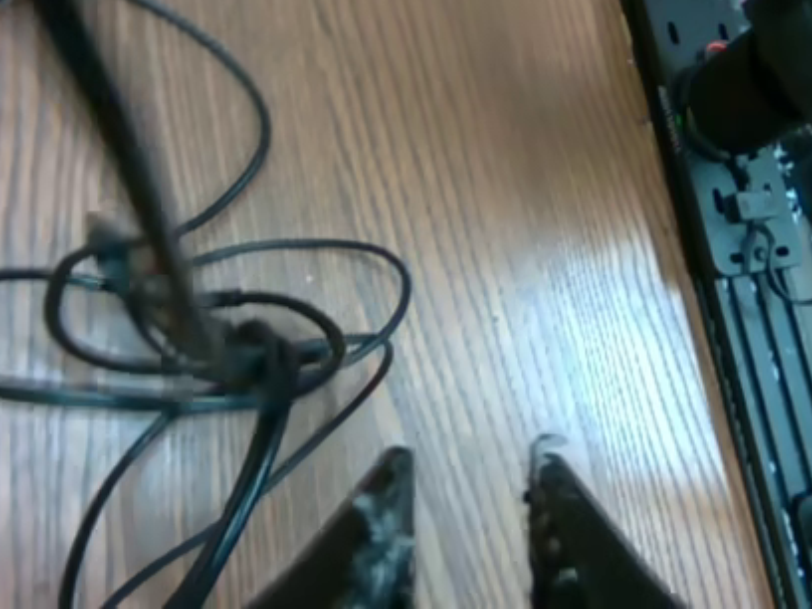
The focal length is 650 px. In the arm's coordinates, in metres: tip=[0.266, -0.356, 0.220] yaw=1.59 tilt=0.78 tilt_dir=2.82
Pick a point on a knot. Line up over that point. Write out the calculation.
Knot: pixel (259, 363)
Going straight down, the gripper lands at: (326, 443)
Offset right in the image: about -0.033 m
Offset up in the image: about 0.037 m
Image right, in the arm's axes = (cos(yaw), sin(yaw)) = (cos(1.59), sin(1.59)) = (-0.019, 1.000)
Image up, in the arm's axes = (-sin(yaw), cos(yaw)) = (-1.000, -0.019)
Move = offset right * image right + offset up * image up = -0.033 * (-0.019, 1.000) + 0.037 * (-1.000, -0.019) = (-0.036, -0.034) m
Target = tip + move = (0.266, -0.356) + (-0.036, -0.034) = (0.230, -0.390) m
Distance to move = sqrt((-0.036)^2 + (-0.034)^2) = 0.050 m
Lined up before the move (within 0.02 m)? 0.050 >= 0.02, so no
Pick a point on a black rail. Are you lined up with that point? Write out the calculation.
Black rail: pixel (719, 291)
Going straight down, the gripper lands at: (326, 443)
Offset right in the image: about 0.219 m
Offset up in the image: about 0.086 m
Image right, in the arm's axes = (cos(yaw), sin(yaw)) = (cos(1.59), sin(1.59)) = (-0.019, 1.000)
Image up, in the arm's axes = (-sin(yaw), cos(yaw)) = (-1.000, -0.019)
Move = offset right * image right + offset up * image up = 0.219 * (-0.019, 1.000) + 0.086 * (-1.000, -0.019) = (-0.090, 0.217) m
Target = tip + move = (0.266, -0.356) + (-0.090, 0.217) = (0.176, -0.139) m
Distance to move = sqrt((-0.090)^2 + 0.217^2) = 0.235 m
Lined up (within 0.02 m)? 0.235 >= 0.02, so no
